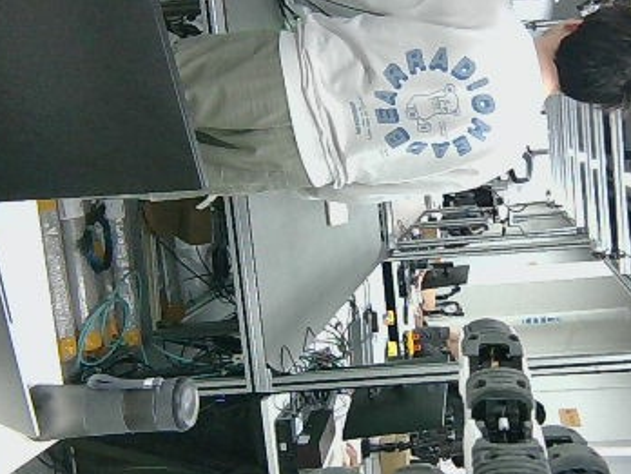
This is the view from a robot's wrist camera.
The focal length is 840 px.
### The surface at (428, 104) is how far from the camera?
Roughly 1522 mm.

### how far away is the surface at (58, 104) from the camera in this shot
The depth is 740 mm.

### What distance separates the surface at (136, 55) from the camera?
Roughly 699 mm from the viewpoint.

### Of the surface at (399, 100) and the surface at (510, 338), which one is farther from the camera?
The surface at (399, 100) is more distant.

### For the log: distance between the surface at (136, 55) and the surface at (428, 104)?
Straight line: 899 mm.

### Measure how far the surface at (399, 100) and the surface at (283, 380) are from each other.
Around 674 mm, point to point.

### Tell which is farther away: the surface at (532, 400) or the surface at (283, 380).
Farther: the surface at (283, 380)

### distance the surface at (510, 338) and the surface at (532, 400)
Approximately 29 mm.

